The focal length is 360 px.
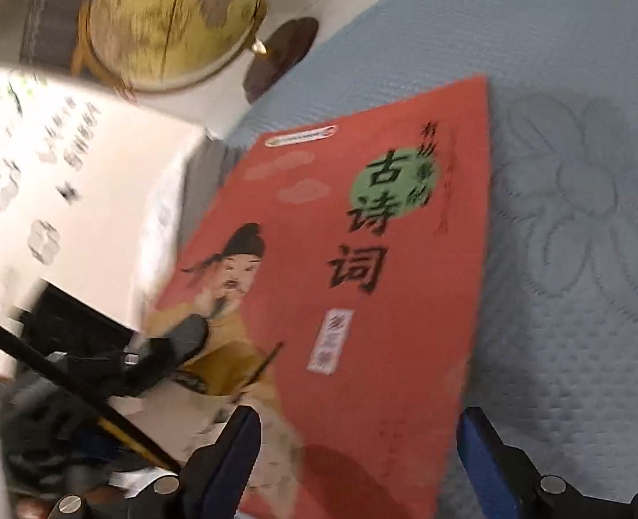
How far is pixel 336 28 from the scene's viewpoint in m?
0.328

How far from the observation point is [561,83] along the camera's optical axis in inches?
4.93

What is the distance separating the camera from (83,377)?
0.138 meters

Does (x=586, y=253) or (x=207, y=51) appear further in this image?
(x=207, y=51)

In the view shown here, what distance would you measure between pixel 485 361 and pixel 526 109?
118 millimetres

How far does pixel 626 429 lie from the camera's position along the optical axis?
76 mm

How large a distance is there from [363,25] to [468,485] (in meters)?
0.348

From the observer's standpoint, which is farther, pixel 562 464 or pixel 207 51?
pixel 207 51

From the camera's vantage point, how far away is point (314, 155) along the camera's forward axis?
0.201m

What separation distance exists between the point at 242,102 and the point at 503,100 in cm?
40.6

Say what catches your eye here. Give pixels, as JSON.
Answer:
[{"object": "red book", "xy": [352, 316]}]

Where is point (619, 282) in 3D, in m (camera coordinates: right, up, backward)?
(0.104, -0.003, -0.092)

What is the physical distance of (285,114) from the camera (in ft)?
1.063

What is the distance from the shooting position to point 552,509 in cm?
5.0

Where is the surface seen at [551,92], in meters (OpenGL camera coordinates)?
(0.104, 0.084, -0.129)

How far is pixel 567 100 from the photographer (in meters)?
0.122

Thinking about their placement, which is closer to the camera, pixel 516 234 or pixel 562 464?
pixel 562 464

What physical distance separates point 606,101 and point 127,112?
213.5cm
